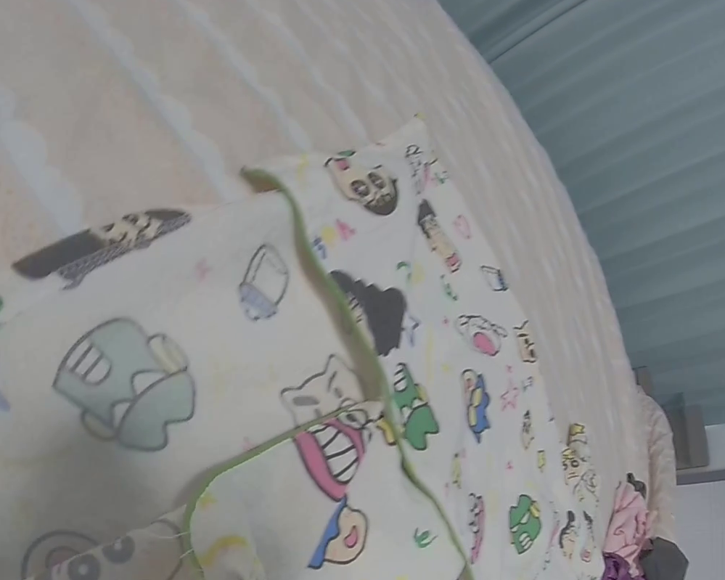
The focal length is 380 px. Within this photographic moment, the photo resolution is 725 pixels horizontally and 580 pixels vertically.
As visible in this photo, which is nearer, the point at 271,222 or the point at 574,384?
the point at 271,222

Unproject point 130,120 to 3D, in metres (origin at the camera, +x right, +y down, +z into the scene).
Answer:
(-0.099, -0.085, 0.152)

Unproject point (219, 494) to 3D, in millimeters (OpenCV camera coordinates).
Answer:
(-47, 69, 108)

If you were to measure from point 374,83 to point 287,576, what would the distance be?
1.310ft

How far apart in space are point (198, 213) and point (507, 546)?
308mm

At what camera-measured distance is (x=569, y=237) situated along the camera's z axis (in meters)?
0.853

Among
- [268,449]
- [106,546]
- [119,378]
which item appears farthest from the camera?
[268,449]

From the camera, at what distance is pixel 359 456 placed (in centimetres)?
16.0

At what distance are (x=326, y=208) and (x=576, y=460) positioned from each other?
388mm

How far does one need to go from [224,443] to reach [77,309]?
0.233 feet

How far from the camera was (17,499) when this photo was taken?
63mm

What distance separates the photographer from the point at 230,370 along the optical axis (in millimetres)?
135

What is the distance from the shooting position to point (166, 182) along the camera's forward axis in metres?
0.151

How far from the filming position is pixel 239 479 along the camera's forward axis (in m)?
0.116

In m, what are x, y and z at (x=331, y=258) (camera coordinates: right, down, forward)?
(-0.015, -0.015, 0.185)

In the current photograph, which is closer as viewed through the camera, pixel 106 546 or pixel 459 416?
pixel 106 546

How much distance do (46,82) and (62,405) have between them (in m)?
0.148

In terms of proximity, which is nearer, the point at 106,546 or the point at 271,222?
the point at 106,546

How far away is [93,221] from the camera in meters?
0.118

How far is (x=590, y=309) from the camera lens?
31.07 inches

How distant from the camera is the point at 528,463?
1.007ft

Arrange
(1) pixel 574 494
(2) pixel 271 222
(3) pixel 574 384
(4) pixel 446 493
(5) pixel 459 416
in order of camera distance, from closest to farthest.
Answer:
(2) pixel 271 222 → (4) pixel 446 493 → (5) pixel 459 416 → (1) pixel 574 494 → (3) pixel 574 384

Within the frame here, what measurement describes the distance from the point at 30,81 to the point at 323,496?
22.6cm
